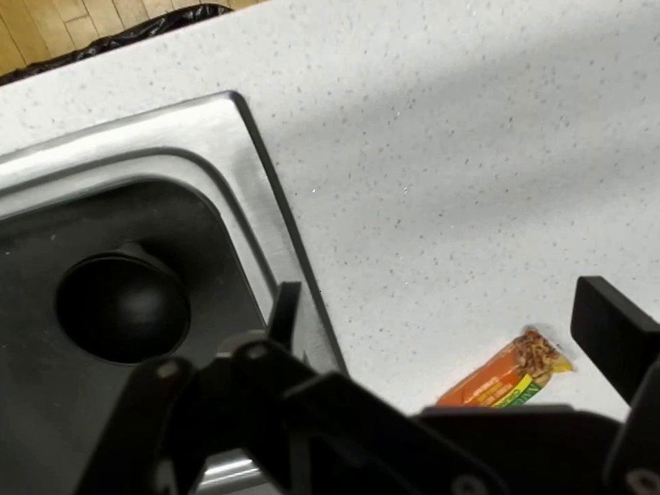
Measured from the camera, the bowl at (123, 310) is 51.7 cm away.
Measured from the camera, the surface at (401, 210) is 36.8 cm away.
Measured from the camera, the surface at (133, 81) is 32.5 cm away.
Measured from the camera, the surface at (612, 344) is 13.4 cm away.
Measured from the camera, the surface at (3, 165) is 34.3 cm away.
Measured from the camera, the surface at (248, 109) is 33.5 cm away.
